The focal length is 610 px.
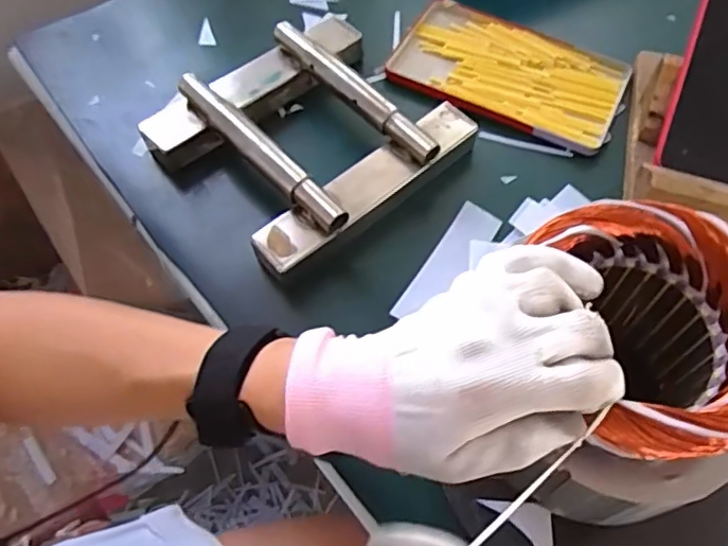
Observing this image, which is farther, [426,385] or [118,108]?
[118,108]

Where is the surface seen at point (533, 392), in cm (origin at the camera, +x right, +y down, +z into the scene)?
(6.7, 4.7, 23.3)

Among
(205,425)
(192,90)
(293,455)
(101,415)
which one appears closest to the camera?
(205,425)

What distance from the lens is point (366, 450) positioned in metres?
0.280

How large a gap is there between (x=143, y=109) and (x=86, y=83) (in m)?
0.057

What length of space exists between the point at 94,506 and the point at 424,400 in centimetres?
48.0

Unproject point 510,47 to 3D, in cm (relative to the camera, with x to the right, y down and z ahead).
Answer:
(13.5, -20.6, 53.9)

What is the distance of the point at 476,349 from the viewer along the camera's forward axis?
24.8 centimetres

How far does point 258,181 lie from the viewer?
494 millimetres

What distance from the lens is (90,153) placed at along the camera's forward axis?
0.500 metres

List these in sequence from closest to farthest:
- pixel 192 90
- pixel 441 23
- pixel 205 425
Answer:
pixel 205 425, pixel 192 90, pixel 441 23

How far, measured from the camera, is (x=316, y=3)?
578mm

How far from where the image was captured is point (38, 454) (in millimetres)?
837

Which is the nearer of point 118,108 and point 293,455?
point 118,108

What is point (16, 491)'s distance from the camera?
2.666 feet

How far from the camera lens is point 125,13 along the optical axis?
1.850 ft

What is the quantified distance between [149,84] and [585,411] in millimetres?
447

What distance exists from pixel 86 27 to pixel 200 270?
268 millimetres

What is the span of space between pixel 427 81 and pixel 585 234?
0.290 m

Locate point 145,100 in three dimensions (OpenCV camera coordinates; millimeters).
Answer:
(-175, -141, 517)

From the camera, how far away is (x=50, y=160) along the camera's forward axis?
916 millimetres

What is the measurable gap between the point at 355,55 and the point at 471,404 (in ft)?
1.252
